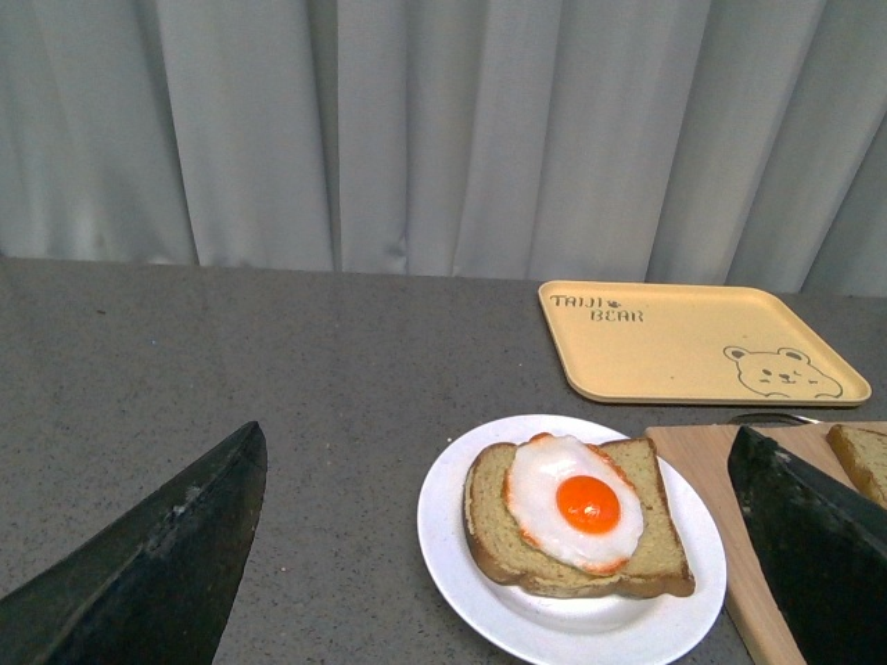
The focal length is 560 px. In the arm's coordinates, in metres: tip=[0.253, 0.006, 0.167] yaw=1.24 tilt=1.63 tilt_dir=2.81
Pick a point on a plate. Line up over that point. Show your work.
Plate: pixel (458, 583)
Going straight down, the gripper lands: below the image
Gap right in the image ≈ 0.007 m
Gap up in the image ≈ 0.151 m
Image right, in the arm's axes = (cos(yaw), sin(yaw)) = (cos(1.24), sin(1.24)) = (0.325, 0.946)
Image up, in the arm's axes = (-sin(yaw), cos(yaw)) = (-0.946, 0.325)
Move = gap right * image right + gap up * image up = 0.007 * (0.325, 0.946) + 0.151 * (-0.946, 0.325) = (-0.141, 0.056) m
New position = tip + move = (0.253, 0.006) + (-0.141, 0.056) = (0.112, 0.062) m
Distance to move = sqrt((-0.141)^2 + 0.056^2) = 0.152 m
Lined up to begin with (within 0.02 m)? 0.152 >= 0.02, so no
